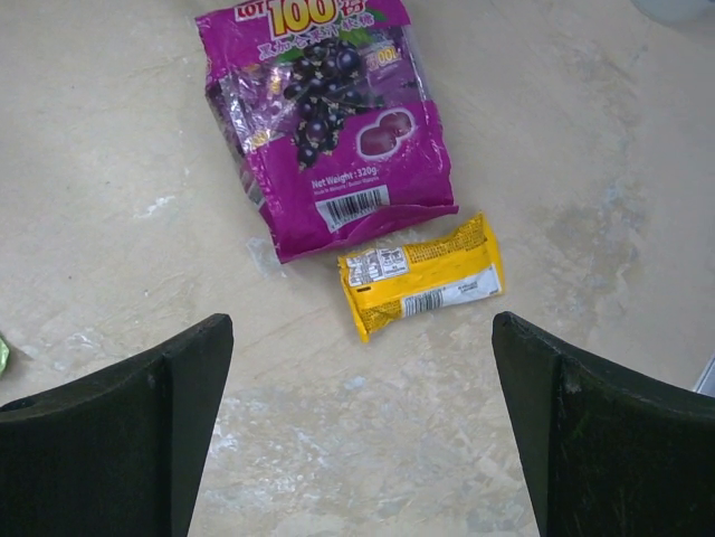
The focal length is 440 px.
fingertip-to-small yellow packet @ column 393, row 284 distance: 6.1 inches
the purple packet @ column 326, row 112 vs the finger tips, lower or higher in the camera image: higher
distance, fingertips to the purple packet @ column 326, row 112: 6.5 inches
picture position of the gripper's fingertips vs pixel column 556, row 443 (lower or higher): higher
